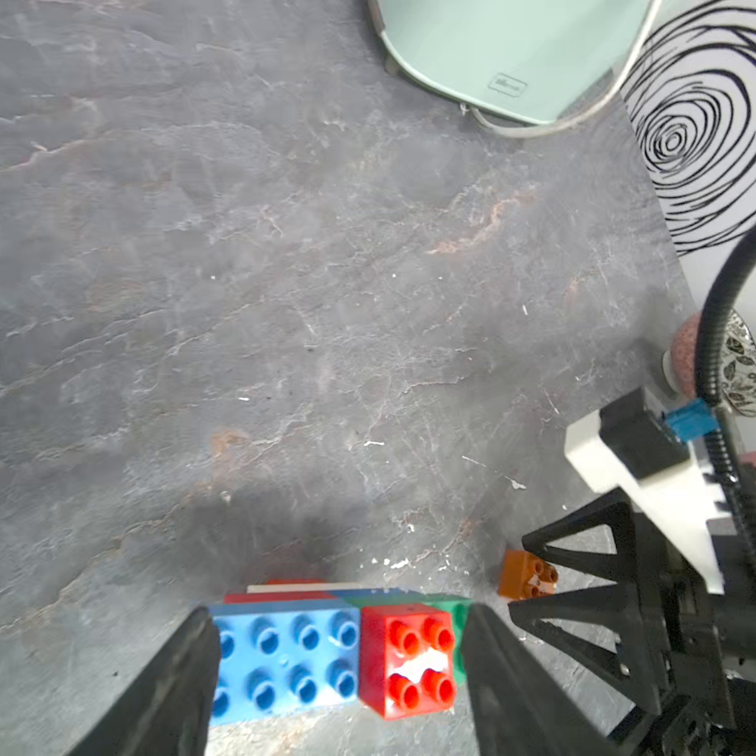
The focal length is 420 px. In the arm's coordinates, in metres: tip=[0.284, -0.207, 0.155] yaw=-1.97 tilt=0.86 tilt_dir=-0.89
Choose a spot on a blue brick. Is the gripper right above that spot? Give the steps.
Blue brick: at (290, 644)
Going straight down, the gripper lands at: (201, 556)
Offset right in the image ~ 0.018 m
Offset up in the image ~ -0.023 m
Image right, in the arm's axes = (cos(yaw), sin(yaw)) = (cos(-1.97), sin(-1.97)) = (-0.389, -0.921)
Image up, in the arm's axes = (-sin(yaw), cos(yaw)) = (0.921, -0.389)
Move = offset right * image right + offset up * image up = 0.018 * (-0.389, -0.921) + (-0.023) * (0.921, -0.389) = (-0.028, -0.008) m
Goal = tip + move = (0.284, -0.207) + (-0.028, -0.008) = (0.256, -0.215) m
Length of the move = sqrt((-0.028)**2 + (-0.008)**2) = 0.029 m
Lined up (within 0.02 m)? 0.029 >= 0.02, so no
